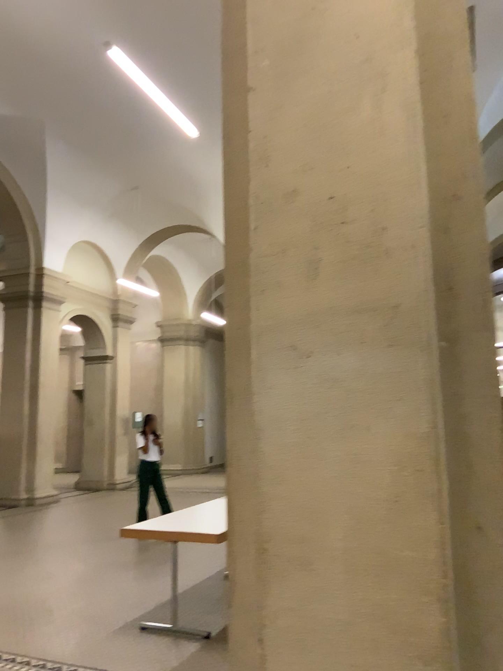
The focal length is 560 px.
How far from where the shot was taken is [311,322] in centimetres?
173

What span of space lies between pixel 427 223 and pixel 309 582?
1125 mm

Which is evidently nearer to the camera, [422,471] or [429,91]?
[422,471]

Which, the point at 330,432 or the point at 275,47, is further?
the point at 275,47

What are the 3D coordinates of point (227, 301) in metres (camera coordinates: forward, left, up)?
(2.07, 0.09, 0.12)

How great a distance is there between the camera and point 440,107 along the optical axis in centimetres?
186

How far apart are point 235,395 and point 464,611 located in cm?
96

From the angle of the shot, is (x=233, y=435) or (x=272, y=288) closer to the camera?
(x=272, y=288)

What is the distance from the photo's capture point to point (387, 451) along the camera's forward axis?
1601mm

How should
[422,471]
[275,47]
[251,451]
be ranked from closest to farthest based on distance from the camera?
[422,471], [251,451], [275,47]

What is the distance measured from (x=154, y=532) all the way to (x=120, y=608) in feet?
3.03

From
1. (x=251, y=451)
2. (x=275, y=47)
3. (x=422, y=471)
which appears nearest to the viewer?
(x=422, y=471)

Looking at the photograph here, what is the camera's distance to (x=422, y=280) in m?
1.64

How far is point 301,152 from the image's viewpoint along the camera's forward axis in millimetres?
1826

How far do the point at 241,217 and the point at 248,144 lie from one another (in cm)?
25

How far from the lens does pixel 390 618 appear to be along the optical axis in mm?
1530

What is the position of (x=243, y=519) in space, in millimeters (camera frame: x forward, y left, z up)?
(1818, 29, -602)

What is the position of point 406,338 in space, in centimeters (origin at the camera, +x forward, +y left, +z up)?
(162, -45, -1)

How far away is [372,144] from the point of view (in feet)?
5.73

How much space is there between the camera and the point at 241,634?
1.73 metres

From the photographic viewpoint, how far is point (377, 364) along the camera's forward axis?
1644 mm

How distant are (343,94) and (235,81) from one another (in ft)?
1.74

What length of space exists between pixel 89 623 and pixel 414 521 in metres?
3.49
